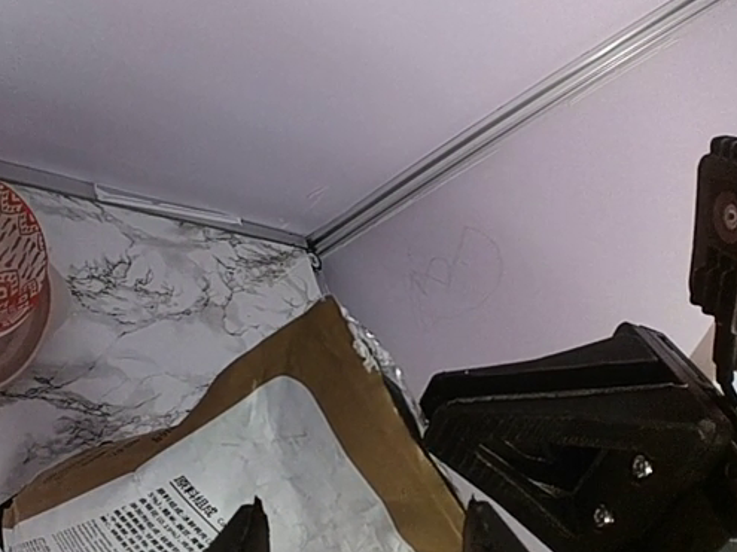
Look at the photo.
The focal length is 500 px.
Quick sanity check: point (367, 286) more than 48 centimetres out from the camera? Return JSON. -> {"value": true}
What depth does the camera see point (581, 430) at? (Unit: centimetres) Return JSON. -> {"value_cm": 12.2}
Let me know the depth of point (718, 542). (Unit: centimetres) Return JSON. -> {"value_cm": 10.6}
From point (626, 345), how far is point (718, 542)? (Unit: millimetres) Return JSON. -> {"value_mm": 72}
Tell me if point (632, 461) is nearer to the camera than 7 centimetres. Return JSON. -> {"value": false}
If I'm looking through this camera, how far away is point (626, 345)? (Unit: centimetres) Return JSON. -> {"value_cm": 15.3}
